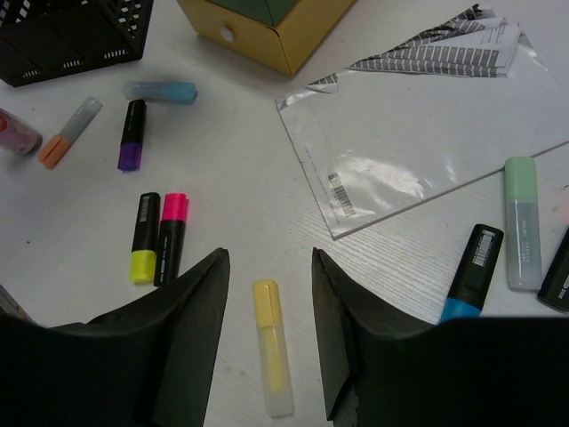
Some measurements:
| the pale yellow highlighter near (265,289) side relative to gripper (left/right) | left |
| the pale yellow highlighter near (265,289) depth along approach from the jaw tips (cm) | 7.5 |
